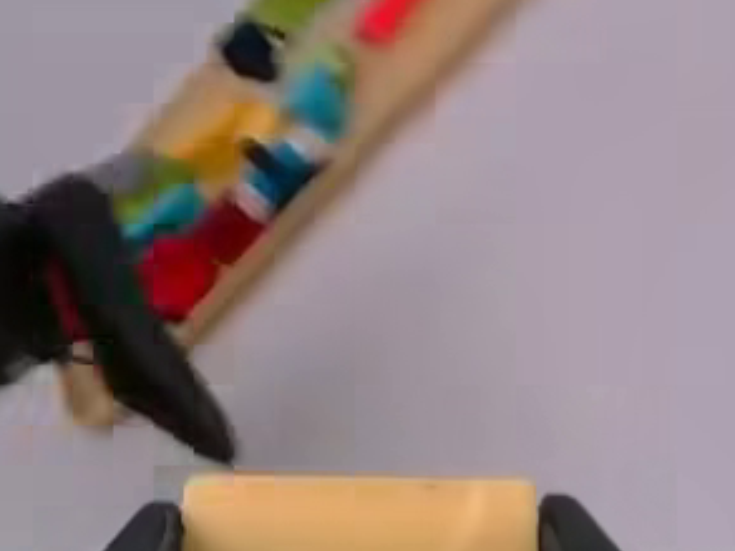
Q: Given 2000 mm, is the spot at pixel (11,94) nearer the camera than that?
A) Yes B) No
A: A
Q: Given 200 mm, is the spot at pixel (333,330) nearer the camera than that?
A) Yes B) No
A: B
Q: Given 600 mm, is the spot at pixel (577,391) nearer the camera than that?
A) No B) Yes
A: B
Q: Given 500 mm, is the spot at pixel (205,66) nearer the camera than that?
A) No B) Yes
A: A
